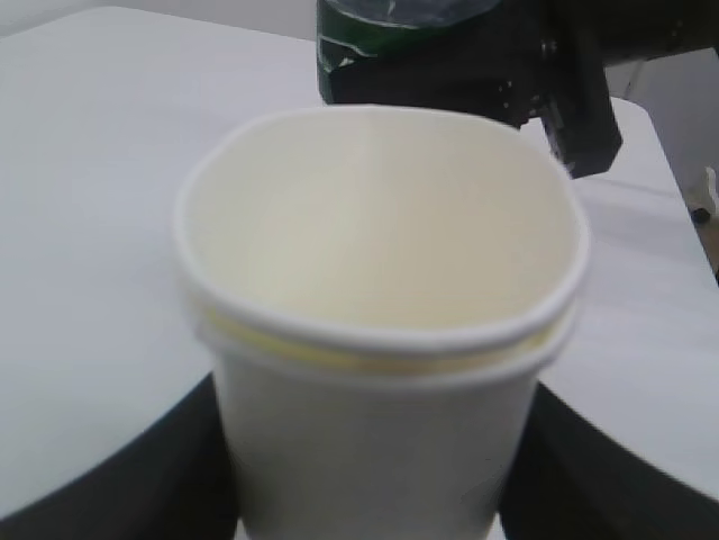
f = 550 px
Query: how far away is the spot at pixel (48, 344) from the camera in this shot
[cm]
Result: Estimated at 22.8 cm.
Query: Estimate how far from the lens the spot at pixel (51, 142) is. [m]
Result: About 0.359 m.
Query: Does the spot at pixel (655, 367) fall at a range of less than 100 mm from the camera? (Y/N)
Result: N.
